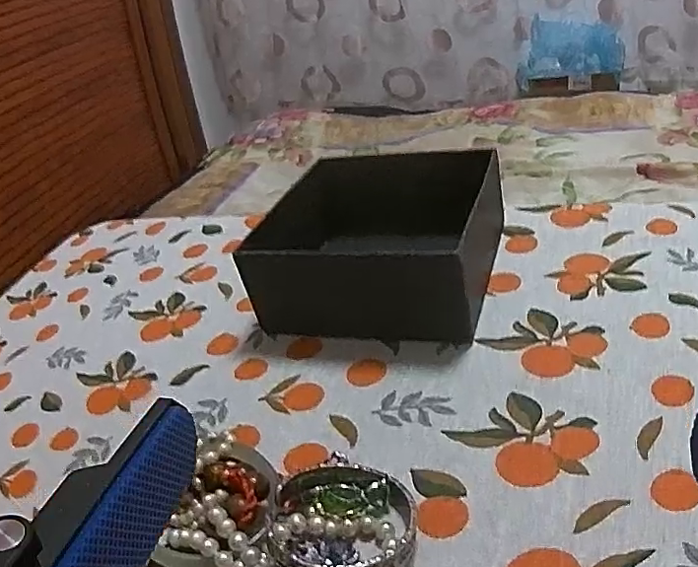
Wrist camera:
Figure out whether the spot at pixel 386,95 or the spot at pixel 34,114 is nearer the camera. Answer: spot at pixel 34,114
Figure out whether the spot at pixel 519,564 or the spot at pixel 450,448 is nearer the camera. Answer: spot at pixel 519,564
Figure out whether the spot at pixel 191,12 or the spot at pixel 312,405 is nearer the camera. Answer: spot at pixel 312,405
Compute the depth of the spot at pixel 600,331 in camera coordinates. I need it in cm. Just the number. Answer: 29
Please compute the straight-line distance between the spot at pixel 34,114 and the spot at pixel 386,95. I need it in cm. Just the number. Answer: 146
